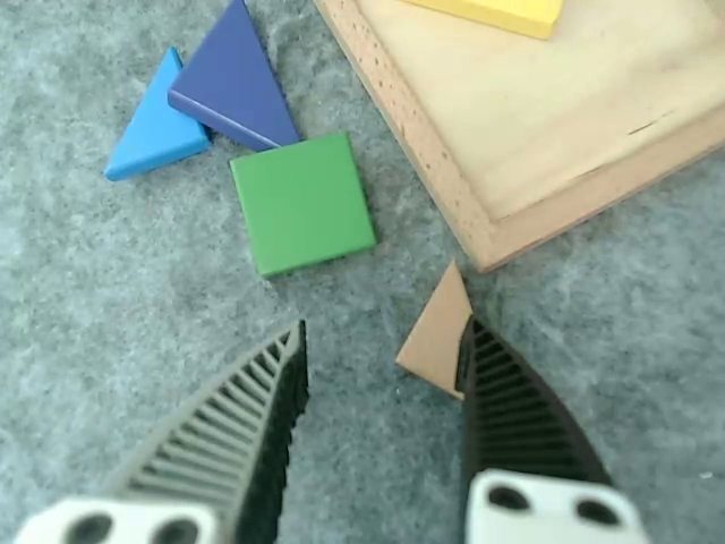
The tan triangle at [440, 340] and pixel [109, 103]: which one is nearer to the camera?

tan triangle at [440, 340]

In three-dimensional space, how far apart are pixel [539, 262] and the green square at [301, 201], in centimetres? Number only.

6.7

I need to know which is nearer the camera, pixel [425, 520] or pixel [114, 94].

pixel [425, 520]

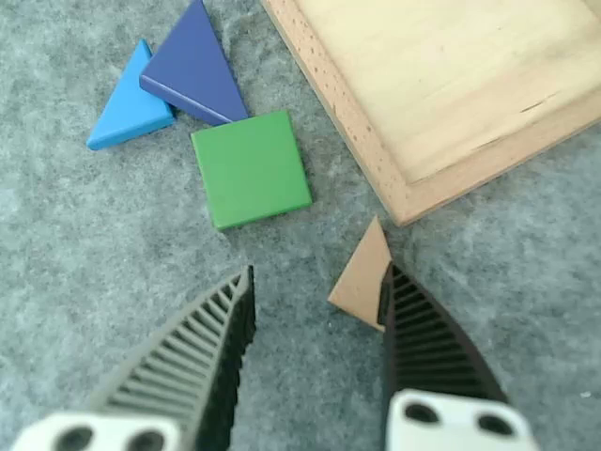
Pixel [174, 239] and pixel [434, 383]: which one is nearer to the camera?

pixel [434, 383]

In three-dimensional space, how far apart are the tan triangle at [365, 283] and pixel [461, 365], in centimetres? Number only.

4.3

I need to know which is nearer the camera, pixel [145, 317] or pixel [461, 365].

pixel [461, 365]

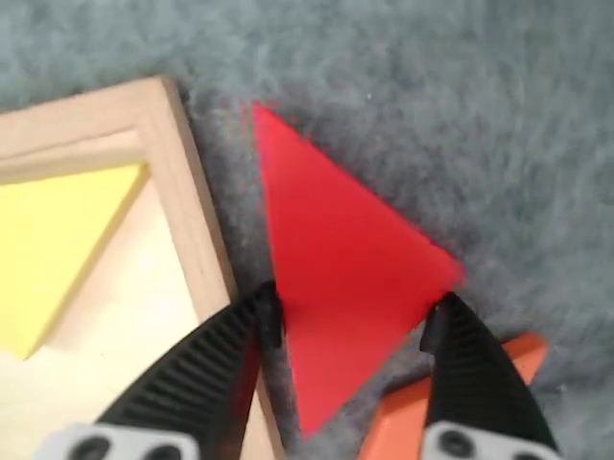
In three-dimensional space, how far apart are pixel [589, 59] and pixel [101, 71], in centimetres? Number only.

11.7

